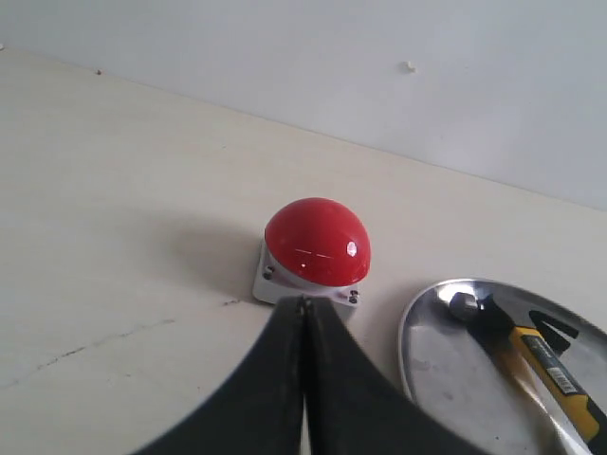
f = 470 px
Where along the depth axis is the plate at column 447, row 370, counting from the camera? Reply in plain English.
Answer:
From the viewpoint of this photo, the plate at column 447, row 370 is 37.0 cm away.
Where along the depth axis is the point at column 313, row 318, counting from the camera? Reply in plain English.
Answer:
From the viewpoint of this photo, the point at column 313, row 318 is 10.1 cm away.
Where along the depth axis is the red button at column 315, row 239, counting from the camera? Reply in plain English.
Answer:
From the viewpoint of this photo, the red button at column 315, row 239 is 34.9 cm away.
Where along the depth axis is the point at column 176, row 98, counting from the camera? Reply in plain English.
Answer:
From the viewpoint of this photo, the point at column 176, row 98 is 65.0 cm away.
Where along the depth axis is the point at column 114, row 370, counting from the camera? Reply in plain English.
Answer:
From the viewpoint of this photo, the point at column 114, row 370 is 29.9 cm away.
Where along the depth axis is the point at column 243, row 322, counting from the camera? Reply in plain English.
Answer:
From the viewpoint of this photo, the point at column 243, row 322 is 35.7 cm away.
